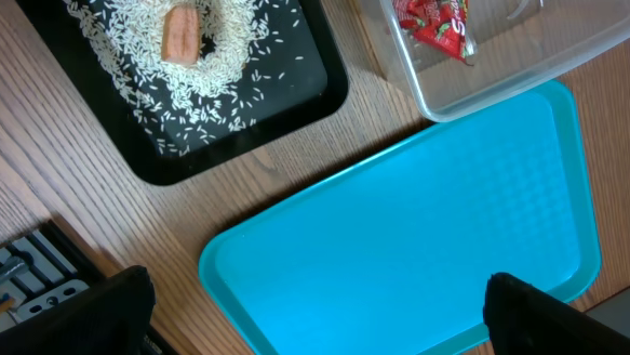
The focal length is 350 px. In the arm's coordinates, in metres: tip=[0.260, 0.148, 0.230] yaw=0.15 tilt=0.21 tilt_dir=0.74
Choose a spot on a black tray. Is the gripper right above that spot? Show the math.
Black tray: pixel (293, 110)
Spot straight below the gripper: (274, 111)
Gap right in the image ≈ 0.017 m
Gap up in the image ≈ 0.000 m
Image right, in the arm's axes = (cos(yaw), sin(yaw)) = (cos(0.15), sin(0.15)) = (0.989, 0.149)
Image up, in the arm's axes = (-sin(yaw), cos(yaw)) = (-0.149, 0.989)
Move = gap right · image right + gap up · image up = 0.017 · (0.989, 0.149) + 0.000 · (-0.149, 0.989) = (0.017, 0.003) m
Goal = tip + move = (0.260, 0.148) + (0.017, 0.003) = (0.277, 0.151) m
Length of the move = √(0.017² + 0.003²) = 0.017 m
Lined up (within 0.02 m)? 0.017 < 0.02, so yes
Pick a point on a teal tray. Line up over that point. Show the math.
Teal tray: pixel (348, 274)
Spot straight below the gripper: (274, 111)
Gap right in the image ≈ 0.075 m
Gap up in the image ≈ -0.185 m
Image right, in the arm's axes = (cos(yaw), sin(yaw)) = (cos(0.15), sin(0.15)) = (0.989, 0.149)
Image up, in the arm's axes = (-sin(yaw), cos(yaw)) = (-0.149, 0.989)
Move = gap right · image right + gap up · image up = 0.075 · (0.989, 0.149) + (-0.185) · (-0.149, 0.989) = (0.102, -0.172) m
Goal = tip + move = (0.260, 0.148) + (0.102, -0.172) = (0.362, -0.024) m
Length of the move = √(0.102² + (-0.172)²) = 0.200 m
Already lined up (within 0.02 m)? 0.200 ≥ 0.02, so no
